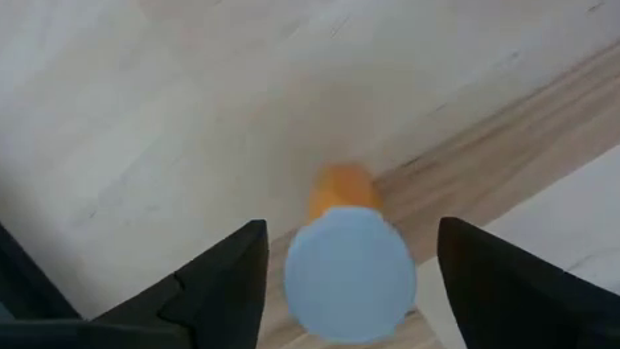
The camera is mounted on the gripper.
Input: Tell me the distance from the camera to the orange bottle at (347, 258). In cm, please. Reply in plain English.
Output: Close to 8.4 cm.
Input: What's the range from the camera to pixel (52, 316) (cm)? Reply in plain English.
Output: I'd estimate 15.5 cm.
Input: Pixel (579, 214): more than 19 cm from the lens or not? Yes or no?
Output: no
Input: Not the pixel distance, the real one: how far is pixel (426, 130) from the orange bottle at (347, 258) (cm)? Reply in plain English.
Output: My estimate is 7.0 cm.
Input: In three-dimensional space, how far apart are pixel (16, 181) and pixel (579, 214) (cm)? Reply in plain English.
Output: Looks like 19.5 cm.
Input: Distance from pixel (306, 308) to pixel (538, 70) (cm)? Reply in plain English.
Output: Best guess: 10.5 cm.
